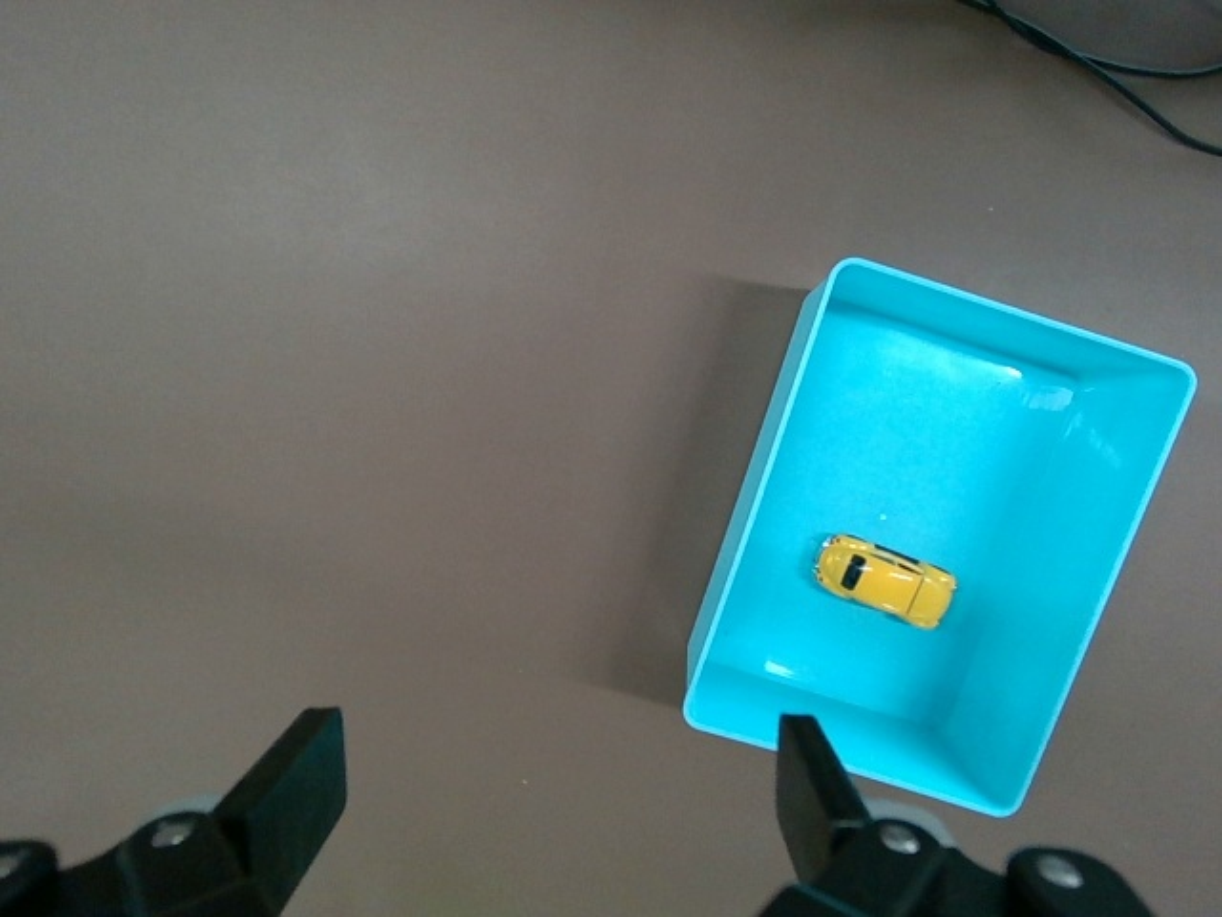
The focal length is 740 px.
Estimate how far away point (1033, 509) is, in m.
0.551
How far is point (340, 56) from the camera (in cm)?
53.4
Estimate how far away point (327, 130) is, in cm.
54.1
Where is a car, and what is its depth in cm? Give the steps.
Location: (886, 581)
Edges: (819, 555), (947, 605)
Size in pixels = √((947 - 819)² + (605 - 555)²) = 137 px
True size ≈ 9.9 cm
Depth = focal length × true size / size in pixels = 740 × 9.9 / 137 = 53.5 cm
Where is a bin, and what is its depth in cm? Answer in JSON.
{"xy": [751, 501], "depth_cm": 47.7}
